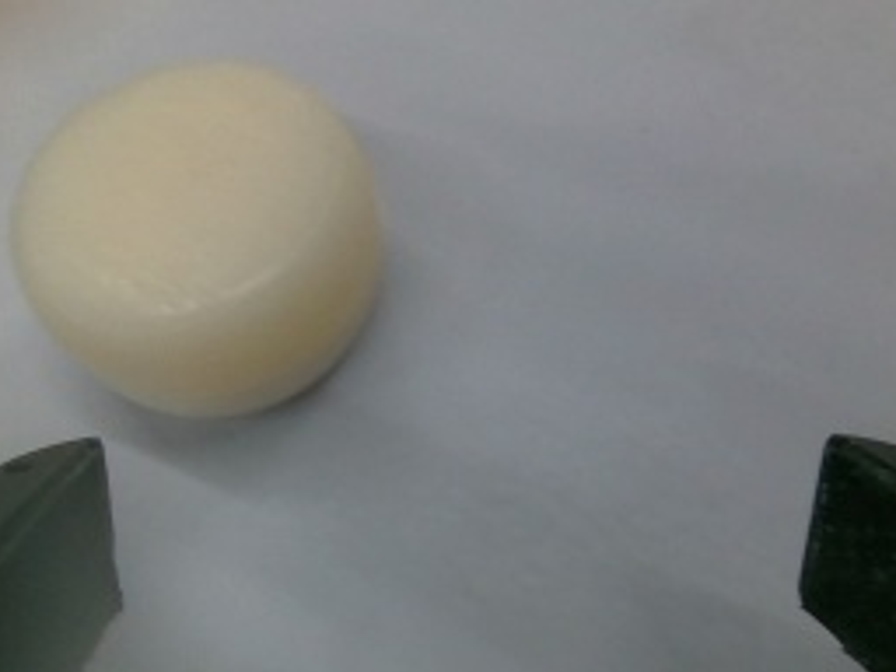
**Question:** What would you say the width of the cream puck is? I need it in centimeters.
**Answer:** 6.2

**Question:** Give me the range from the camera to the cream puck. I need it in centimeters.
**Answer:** 12.6

